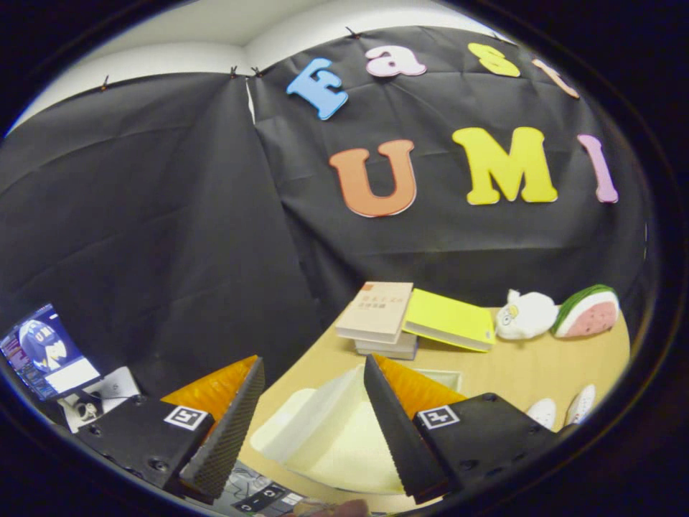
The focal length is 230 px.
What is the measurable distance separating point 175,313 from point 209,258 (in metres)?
0.285

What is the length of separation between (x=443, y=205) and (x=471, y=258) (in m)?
0.239

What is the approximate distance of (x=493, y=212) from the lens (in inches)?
26.81

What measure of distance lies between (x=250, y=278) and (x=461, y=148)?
101.6 centimetres

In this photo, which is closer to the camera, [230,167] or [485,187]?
[485,187]

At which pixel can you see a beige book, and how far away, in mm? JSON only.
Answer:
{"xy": [376, 311], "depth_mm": 610}

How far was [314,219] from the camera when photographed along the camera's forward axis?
1.006 meters

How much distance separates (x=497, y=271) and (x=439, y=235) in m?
0.277

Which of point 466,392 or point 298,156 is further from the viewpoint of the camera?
point 298,156

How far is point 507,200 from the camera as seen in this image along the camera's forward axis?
640 millimetres

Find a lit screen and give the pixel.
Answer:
(46, 351)

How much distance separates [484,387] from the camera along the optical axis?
38.0 cm

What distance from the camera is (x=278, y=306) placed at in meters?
1.005

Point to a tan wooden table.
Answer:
(518,370)

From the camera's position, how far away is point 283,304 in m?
1.023

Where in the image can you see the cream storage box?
[324, 439]

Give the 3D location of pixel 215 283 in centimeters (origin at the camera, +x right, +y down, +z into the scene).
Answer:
(-49.7, 11.3, 79.6)

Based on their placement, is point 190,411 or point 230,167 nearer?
point 190,411

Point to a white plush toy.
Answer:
(525, 314)

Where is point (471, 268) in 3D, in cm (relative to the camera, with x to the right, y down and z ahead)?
(47.8, 3.8, 76.9)

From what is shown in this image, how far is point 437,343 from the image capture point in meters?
0.590

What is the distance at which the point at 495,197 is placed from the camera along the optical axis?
2.159 ft

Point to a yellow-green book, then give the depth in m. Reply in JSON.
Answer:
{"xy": [450, 319], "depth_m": 0.547}
